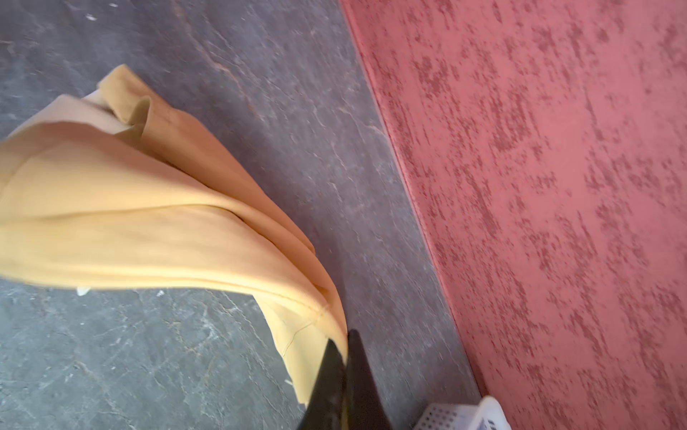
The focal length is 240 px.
The distance between the lens and the spot at pixel (135, 39) is 28 cm.
Seen from the camera, the spot at pixel (575, 151) lies at a depth of 30 cm.
The distance between the lens and the spot at pixel (569, 302) is 36 cm.
The distance from the camera to the spot at pixel (530, 321) is 41 cm.
A straight line from the spot at pixel (422, 182) to the spot at pixel (290, 65) would be 32 cm long.
The spot at pixel (422, 182) appears at a camera distance of 49 cm.
The spot at pixel (278, 367) is at a depth of 30 cm.
The 3D distance between the spot at pixel (530, 321) and the spot at pixel (575, 151) comes to 27 cm.
